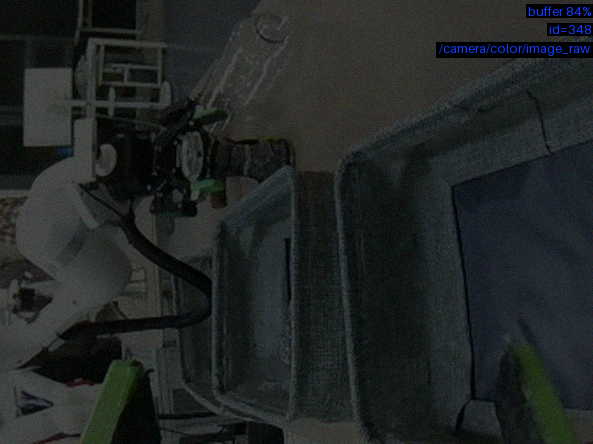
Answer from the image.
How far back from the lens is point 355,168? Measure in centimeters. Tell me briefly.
The distance between the lens and point 355,168 is 46.2 cm.
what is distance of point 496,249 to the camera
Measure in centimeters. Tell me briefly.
The z-distance from the camera to point 496,249 is 42.6 cm.
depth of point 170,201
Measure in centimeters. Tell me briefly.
From the viewpoint of this photo, point 170,201 is 80.2 cm away.
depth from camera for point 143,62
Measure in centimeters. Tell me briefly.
Point 143,62 sits 511.0 cm from the camera.
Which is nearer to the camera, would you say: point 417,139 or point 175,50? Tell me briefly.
Between point 417,139 and point 175,50, the one closer to the camera is point 417,139.
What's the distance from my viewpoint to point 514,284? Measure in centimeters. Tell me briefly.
The z-distance from the camera to point 514,284 is 41.2 cm.
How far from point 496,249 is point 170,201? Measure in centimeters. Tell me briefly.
Going straight from point 170,201 to point 496,249 covers 48.2 cm.
